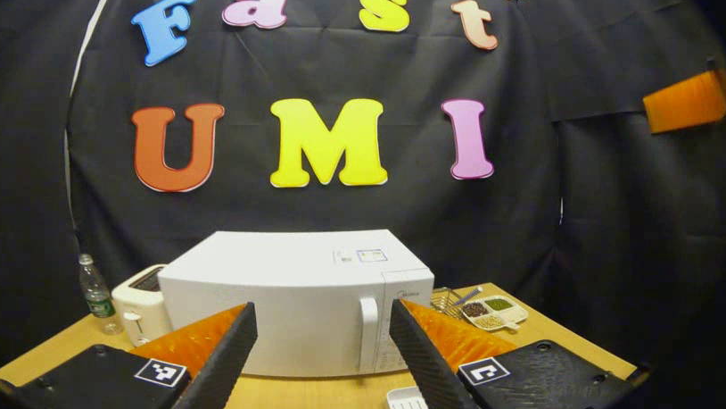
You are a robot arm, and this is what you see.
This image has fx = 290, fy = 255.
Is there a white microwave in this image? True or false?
True.
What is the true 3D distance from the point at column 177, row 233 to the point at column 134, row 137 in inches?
14.4
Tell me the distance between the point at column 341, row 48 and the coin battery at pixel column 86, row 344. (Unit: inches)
Not found.
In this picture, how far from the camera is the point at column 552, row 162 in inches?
33.8
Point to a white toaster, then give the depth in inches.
column 141, row 304, 13.7 inches
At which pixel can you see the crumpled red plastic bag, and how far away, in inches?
Not in the image.
